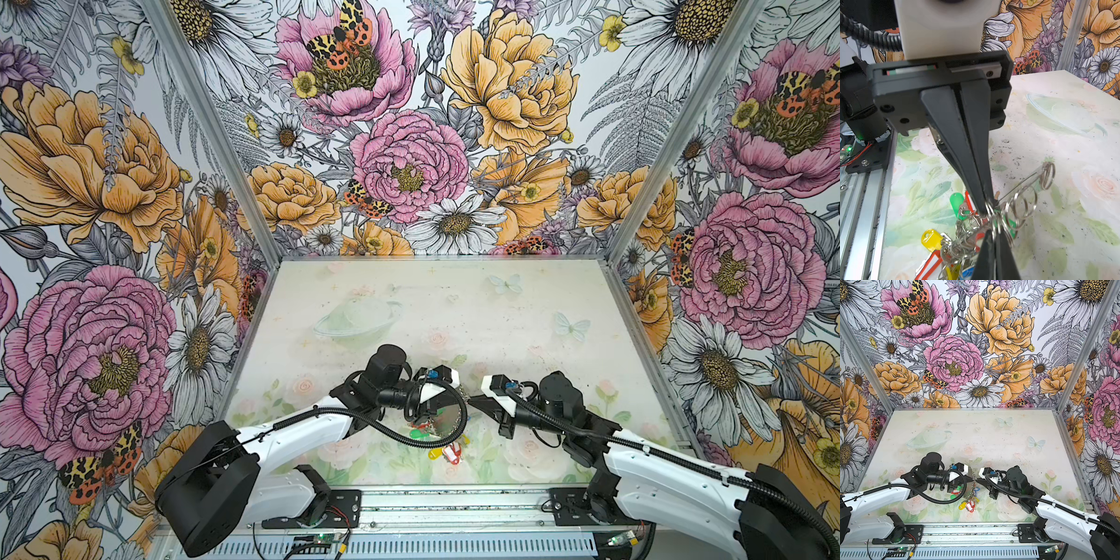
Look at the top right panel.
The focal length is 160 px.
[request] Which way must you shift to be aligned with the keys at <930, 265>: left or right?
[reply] Pretty sure it's left.
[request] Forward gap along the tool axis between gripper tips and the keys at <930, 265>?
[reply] Around 0.056 metres to go.
